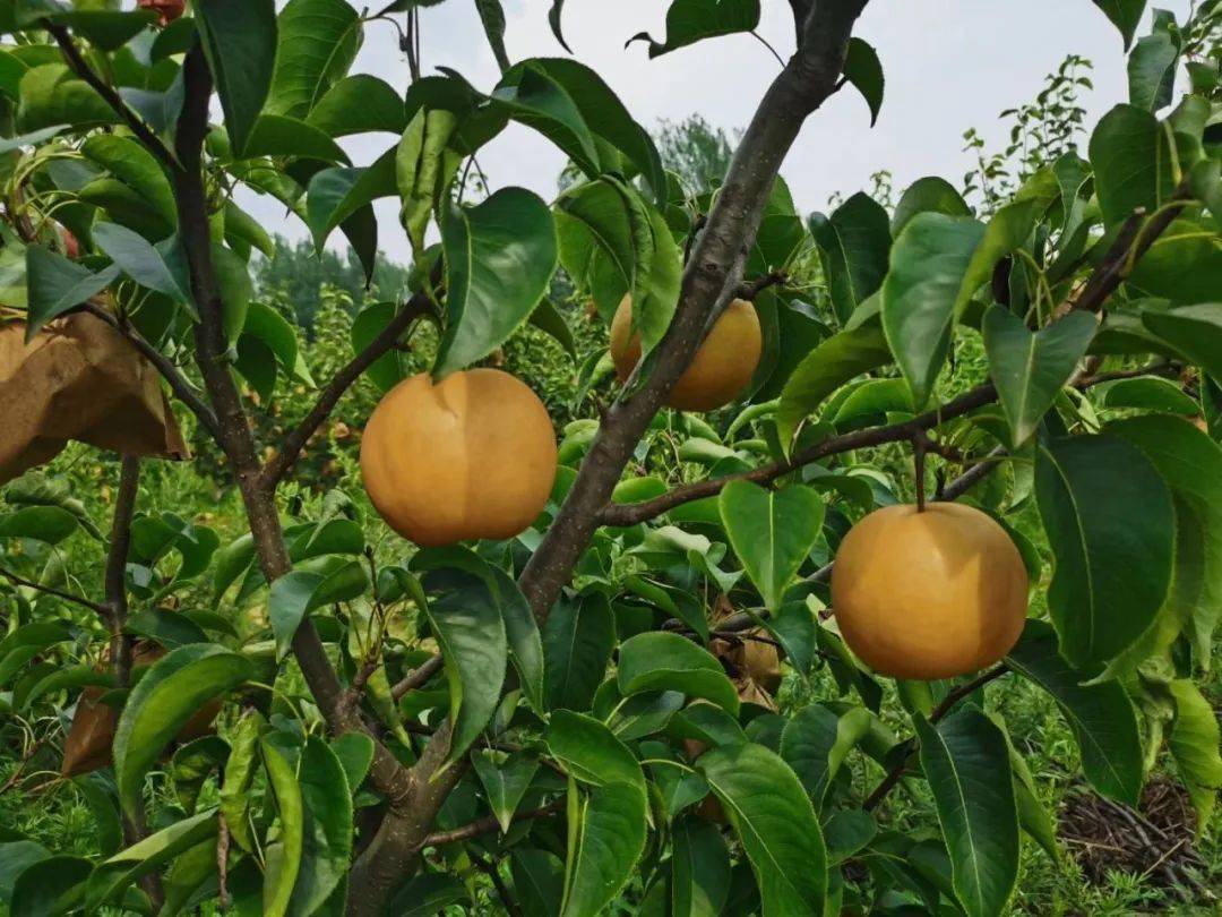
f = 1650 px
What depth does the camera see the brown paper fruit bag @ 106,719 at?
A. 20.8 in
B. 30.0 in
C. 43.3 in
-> C
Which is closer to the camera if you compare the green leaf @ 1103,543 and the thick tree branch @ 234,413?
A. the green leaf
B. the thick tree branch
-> A
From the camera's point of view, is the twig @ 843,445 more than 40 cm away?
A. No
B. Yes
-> B
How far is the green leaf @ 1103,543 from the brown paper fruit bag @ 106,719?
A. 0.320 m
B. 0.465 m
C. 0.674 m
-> C
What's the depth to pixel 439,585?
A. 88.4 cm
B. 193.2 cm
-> A
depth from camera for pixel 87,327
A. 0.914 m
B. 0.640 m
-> A
